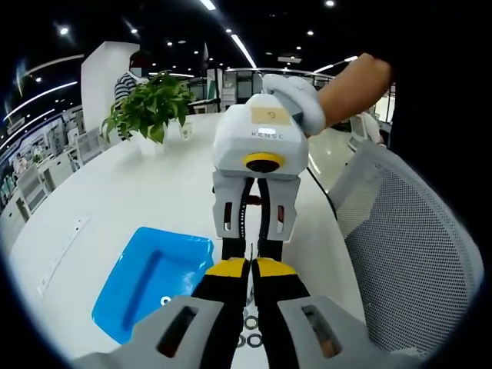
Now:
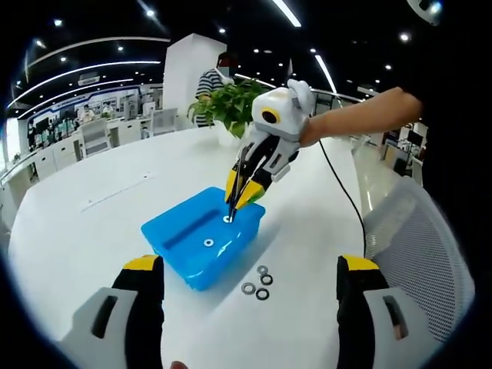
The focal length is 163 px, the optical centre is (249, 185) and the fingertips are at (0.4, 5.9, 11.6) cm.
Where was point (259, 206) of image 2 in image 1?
[203, 239]
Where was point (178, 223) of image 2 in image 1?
[123, 289]
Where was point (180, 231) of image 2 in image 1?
[131, 297]
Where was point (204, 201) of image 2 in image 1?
[141, 245]
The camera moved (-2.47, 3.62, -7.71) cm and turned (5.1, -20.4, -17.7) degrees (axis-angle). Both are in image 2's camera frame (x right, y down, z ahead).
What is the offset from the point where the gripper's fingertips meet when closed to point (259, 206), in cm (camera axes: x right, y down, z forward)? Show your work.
Match in image 1: (203, 239)
Lens distortion: small
With the camera's turn undone = (203, 239) rotated by (-5.1, 20.4, 17.7) degrees = (245, 245)
Shift in y = 245 − 206 = 39 px
Pixels from centre = 245 − 185 = 60 px
Depth = (focal length × move down − pixels from centre × move ahead) ÷ shift = (163 × 3.62 − 60 × (-7.71)) ÷ 39 = (590.06 − (-462.6)) ÷ 39 = 1052.66 ÷ 39 = 27.0 cm
Right of the camera = (x − centre x) × depth ÷ focal length = (259 − 249) × 27.0 ÷ 163 = 1.7 cm
Down from the camera = (y − centre y) × depth ÷ focal length = (206 − 185) × 27.0 ÷ 163 = 3.5 cm
Offset = (right, down, depth) − fingertips = (1.7, 3.5, 27.0) − (0.4, 5.9, 11.6) = (1.3, -2.4, 15.4) cm
If I closed now, would that point be between the fingertips? no
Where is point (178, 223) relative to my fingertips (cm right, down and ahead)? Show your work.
Match in image 1: (123, 289)
Lens distortion: too large to triangulate
Estimated depth ≈ 25.5 cm
Right of the camera ≈ -12.1 cm
Down from the camera ≈ 6.5 cm
Offset = (right, down, depth) − fingertips = (-12.1, 6.5, 25.5) − (0.4, 5.9, 11.6) = (-12.5, 0.6, 13.9) cm
If I closed now, would that point be between the fingertips? no
